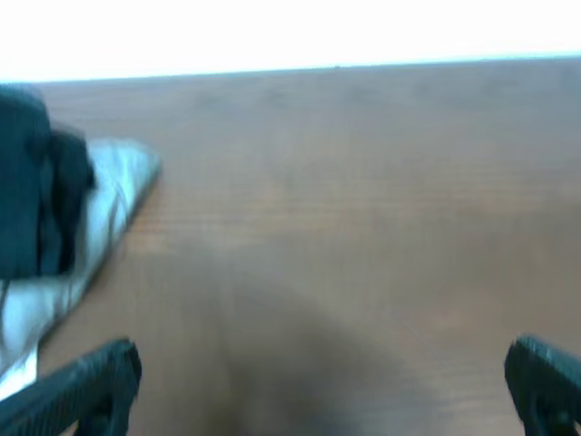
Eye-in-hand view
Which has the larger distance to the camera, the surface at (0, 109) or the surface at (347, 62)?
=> the surface at (347, 62)
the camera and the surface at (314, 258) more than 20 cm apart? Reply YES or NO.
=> YES
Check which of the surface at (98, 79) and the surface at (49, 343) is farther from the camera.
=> the surface at (98, 79)
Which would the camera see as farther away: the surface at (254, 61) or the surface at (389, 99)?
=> the surface at (254, 61)
